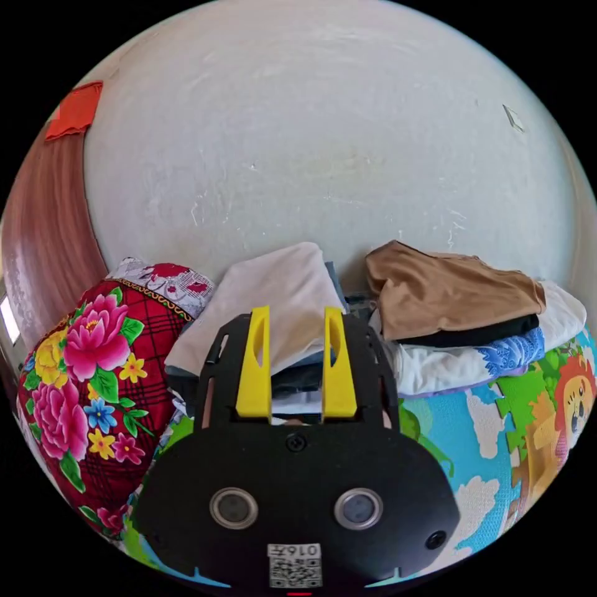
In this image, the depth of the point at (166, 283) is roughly 47.9 cm.
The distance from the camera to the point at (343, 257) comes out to 52.9 cm.
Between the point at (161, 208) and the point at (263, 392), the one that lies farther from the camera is the point at (161, 208).
